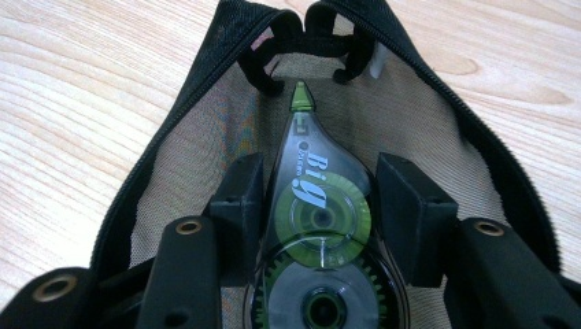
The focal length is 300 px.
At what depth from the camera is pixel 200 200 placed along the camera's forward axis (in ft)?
0.50

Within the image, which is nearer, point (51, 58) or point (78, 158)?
point (78, 158)

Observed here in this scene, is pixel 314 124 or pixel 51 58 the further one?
pixel 51 58

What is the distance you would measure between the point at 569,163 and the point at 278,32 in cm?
16.4

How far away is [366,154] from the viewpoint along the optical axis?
159mm

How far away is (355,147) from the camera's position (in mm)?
160

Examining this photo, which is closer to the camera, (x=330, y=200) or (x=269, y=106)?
(x=330, y=200)

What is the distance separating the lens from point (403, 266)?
0.260ft

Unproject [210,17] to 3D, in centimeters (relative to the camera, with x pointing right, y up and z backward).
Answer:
(-5.1, 9.5, -19.2)

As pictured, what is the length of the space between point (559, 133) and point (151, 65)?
0.24 meters

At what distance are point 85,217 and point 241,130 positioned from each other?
0.09 meters

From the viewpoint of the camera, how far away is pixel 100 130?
0.17 m

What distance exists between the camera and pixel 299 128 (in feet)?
0.30

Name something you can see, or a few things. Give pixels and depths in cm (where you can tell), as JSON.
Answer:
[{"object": "see-through correction tape dispenser", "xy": [318, 226]}, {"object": "pouch", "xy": [185, 137], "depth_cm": 16.5}]

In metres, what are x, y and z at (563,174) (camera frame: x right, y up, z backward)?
(0.141, -0.005, -0.152)

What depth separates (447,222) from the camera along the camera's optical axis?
7.1 centimetres

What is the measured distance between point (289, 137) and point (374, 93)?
98 millimetres

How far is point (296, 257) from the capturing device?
0.253ft
